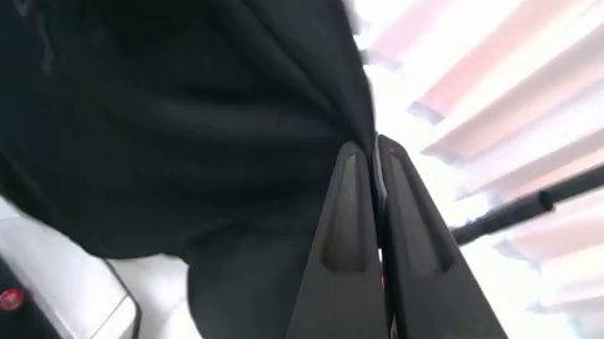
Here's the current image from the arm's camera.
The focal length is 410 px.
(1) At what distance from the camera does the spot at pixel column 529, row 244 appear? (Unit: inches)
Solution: 48 inches
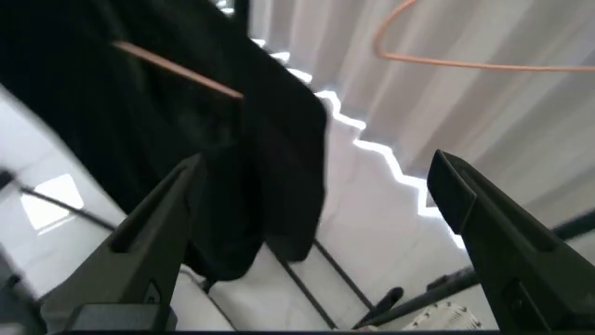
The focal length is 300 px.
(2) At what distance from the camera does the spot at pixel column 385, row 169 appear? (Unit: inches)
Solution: 52 inches
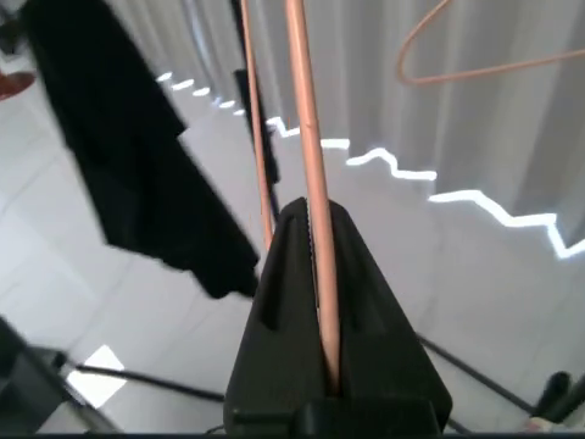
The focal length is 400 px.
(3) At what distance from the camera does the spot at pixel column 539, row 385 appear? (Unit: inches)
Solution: 39 inches
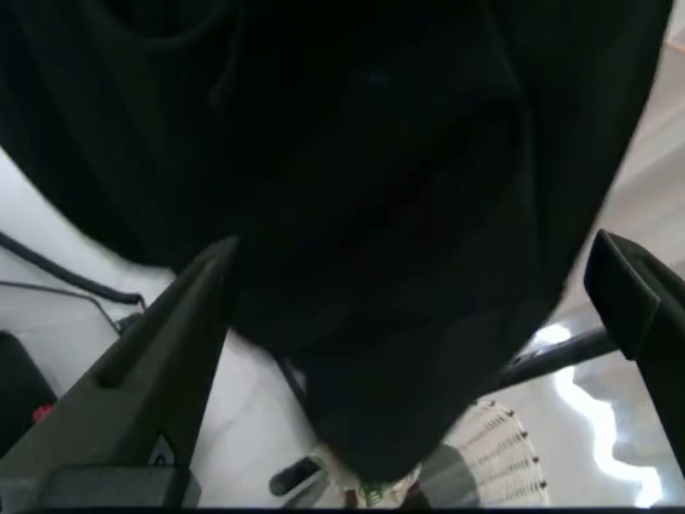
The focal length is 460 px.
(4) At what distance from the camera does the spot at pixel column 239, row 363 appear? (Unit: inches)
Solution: 39 inches
